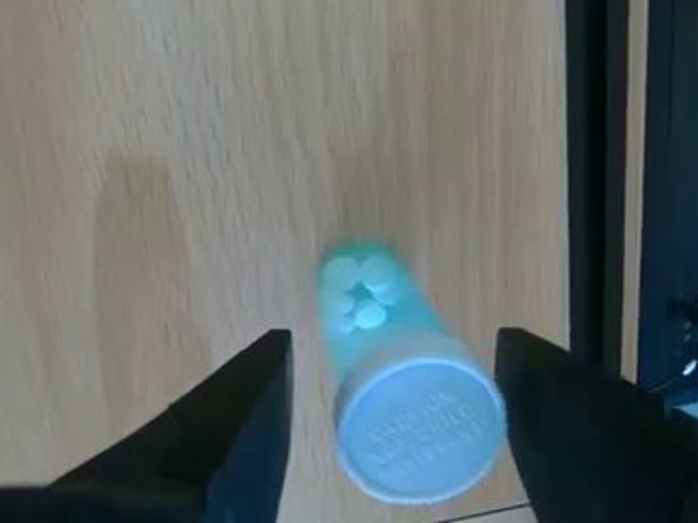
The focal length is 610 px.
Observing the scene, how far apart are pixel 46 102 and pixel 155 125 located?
2.2 cm

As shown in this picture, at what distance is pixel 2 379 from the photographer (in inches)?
5.53

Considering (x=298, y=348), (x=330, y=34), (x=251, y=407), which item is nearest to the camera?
(x=251, y=407)

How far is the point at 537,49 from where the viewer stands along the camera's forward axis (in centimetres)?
13.1

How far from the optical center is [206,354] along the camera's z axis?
145 millimetres

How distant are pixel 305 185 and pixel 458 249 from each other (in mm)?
39

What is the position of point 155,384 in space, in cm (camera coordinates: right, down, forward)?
(-4.7, 3.0, 14.6)

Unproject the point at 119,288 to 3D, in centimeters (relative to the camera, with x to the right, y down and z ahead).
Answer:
(-5.3, 0.6, 13.7)

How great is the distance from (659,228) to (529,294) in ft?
1.424

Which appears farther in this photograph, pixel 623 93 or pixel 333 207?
pixel 623 93

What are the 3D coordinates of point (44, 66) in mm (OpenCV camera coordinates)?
(-62, -39, 120)

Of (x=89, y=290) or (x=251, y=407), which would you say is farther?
(x=89, y=290)

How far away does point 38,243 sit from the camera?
13.1 centimetres

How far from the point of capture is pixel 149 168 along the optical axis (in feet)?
0.424

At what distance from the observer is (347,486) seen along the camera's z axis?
0.536 feet

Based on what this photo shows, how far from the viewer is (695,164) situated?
1.684 feet

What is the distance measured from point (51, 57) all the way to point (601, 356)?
159 millimetres

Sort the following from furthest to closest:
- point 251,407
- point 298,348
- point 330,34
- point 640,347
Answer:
1. point 640,347
2. point 298,348
3. point 330,34
4. point 251,407

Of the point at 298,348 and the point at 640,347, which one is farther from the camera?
the point at 640,347

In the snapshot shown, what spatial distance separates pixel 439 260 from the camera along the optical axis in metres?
0.145

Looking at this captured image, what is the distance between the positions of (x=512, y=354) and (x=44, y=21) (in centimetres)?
10.9

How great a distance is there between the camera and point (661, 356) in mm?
564

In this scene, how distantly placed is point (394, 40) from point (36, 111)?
0.248 ft
